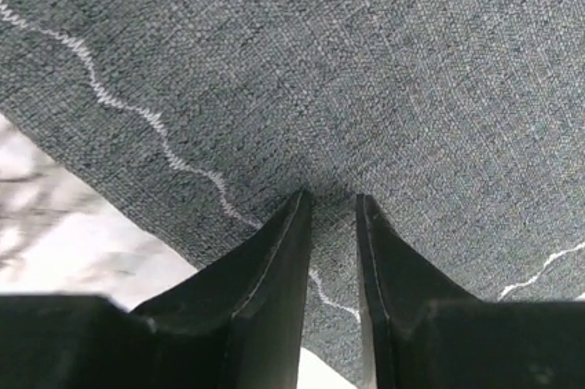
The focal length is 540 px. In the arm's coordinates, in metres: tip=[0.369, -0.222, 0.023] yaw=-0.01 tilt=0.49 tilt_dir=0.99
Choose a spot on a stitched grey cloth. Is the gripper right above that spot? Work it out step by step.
Stitched grey cloth: pixel (493, 17)
Going straight down, the gripper lands at: (324, 189)
Gap right in the image: about 0.047 m
Gap up in the image: about 0.047 m
Image right, in the arm's axes = (cos(yaw), sin(yaw)) = (cos(-0.01), sin(-0.01)) = (1.000, -0.010)
Image up, in the arm's axes = (-sin(yaw), cos(yaw)) = (0.010, 1.000)
Move = gap right * image right + gap up * image up = 0.047 * (1.000, -0.010) + 0.047 * (0.010, 1.000) = (0.047, 0.047) m
Goal = tip + move = (0.369, -0.222) + (0.047, 0.047) = (0.416, -0.175) m
Distance to move = sqrt(0.047^2 + 0.047^2) = 0.066 m
Lined up (within 0.02 m)? 0.066 >= 0.02, so no
